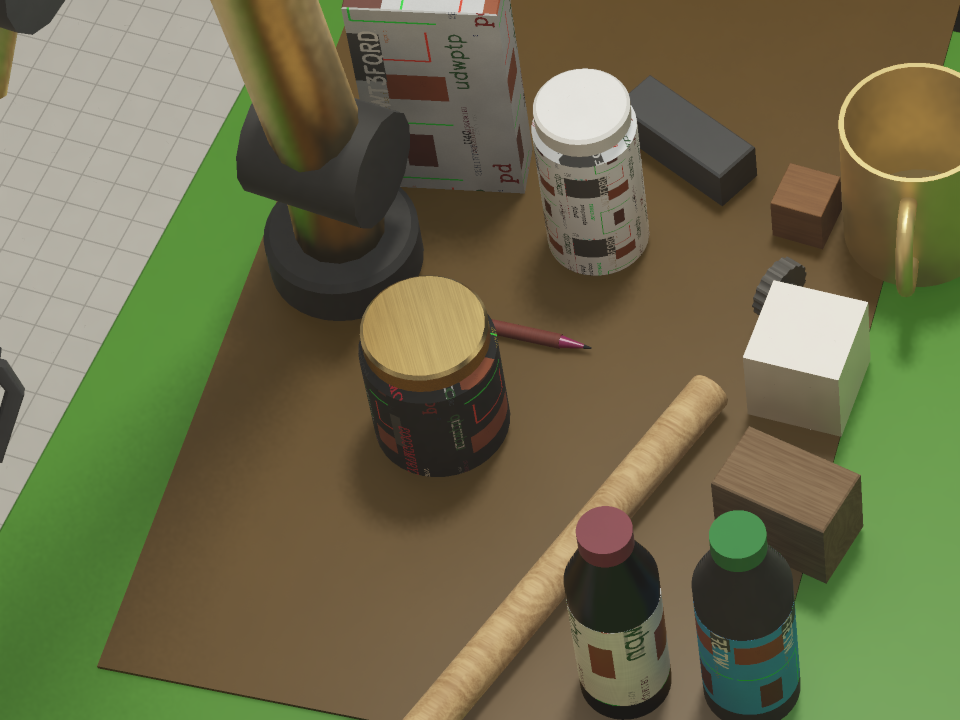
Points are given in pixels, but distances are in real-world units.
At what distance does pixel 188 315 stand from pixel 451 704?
33.8 centimetres

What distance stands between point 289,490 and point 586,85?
0.290m

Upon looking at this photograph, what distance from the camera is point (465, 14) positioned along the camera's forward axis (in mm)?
2277

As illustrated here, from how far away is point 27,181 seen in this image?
3528 millimetres

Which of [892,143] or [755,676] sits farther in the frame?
[892,143]

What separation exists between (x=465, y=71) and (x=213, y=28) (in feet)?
4.321

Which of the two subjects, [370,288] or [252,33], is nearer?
[252,33]

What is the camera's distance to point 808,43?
8.051 ft

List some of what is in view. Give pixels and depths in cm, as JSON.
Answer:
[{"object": "jar", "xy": [590, 172], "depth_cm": 228.0}, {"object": "bottle", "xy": [616, 617], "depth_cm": 210.2}]

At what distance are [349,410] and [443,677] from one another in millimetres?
210

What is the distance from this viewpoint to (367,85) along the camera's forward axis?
2344 millimetres

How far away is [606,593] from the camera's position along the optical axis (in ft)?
6.870

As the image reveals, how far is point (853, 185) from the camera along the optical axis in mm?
2292

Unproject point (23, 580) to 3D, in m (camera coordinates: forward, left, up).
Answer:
(2.286, 0.262, -0.127)

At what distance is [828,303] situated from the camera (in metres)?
2.268

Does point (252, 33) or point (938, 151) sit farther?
point (938, 151)

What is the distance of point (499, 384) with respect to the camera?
226.2 cm

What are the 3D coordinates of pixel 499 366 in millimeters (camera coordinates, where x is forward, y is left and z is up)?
(2257, -11, -4)
